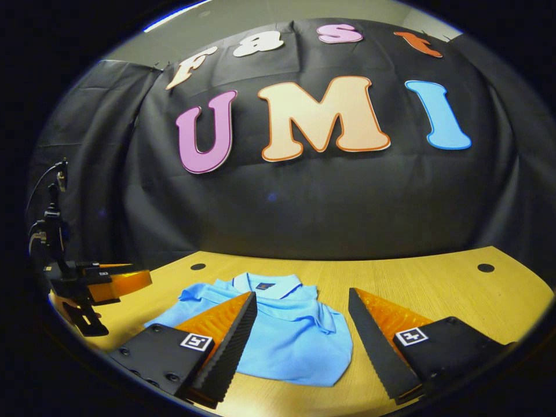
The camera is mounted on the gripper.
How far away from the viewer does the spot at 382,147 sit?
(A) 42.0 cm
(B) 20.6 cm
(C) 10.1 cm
(A)
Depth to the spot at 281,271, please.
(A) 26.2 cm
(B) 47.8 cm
(B)
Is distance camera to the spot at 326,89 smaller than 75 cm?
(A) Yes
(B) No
(A)
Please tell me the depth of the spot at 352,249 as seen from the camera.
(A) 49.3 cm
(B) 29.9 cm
(A)
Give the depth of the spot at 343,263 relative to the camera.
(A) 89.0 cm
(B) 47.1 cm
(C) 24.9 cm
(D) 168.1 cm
(B)
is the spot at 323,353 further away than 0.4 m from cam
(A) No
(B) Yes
(A)
